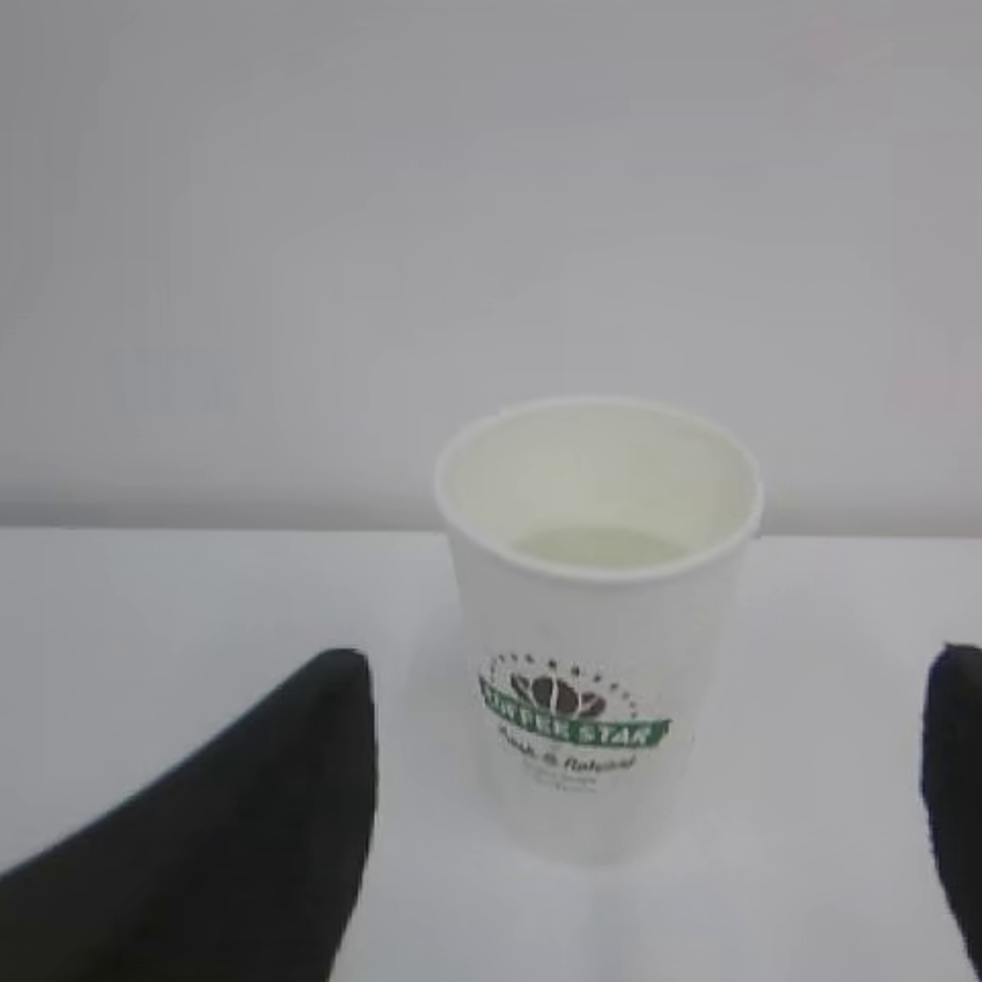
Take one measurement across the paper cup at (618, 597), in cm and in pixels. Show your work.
Physical size ~ 12.7 cm
Opposite edges: (581, 400), (661, 822)
Size in the image = sqrt((661 - 581)**2 + (822 - 400)**2) = 430 px
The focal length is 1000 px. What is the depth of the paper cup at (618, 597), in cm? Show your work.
Distance from the camera = focal length * physical size / size in the image = 1000 * 12.7 / 430 = 29.5 cm
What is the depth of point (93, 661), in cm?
36.0
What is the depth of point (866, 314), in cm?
41.4
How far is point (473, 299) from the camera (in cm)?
40.1
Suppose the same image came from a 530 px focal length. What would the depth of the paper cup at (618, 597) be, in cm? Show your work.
Distance from the camera = focal length * physical size / size in the image = 530 * 12.7 / 430 = 15.7 cm
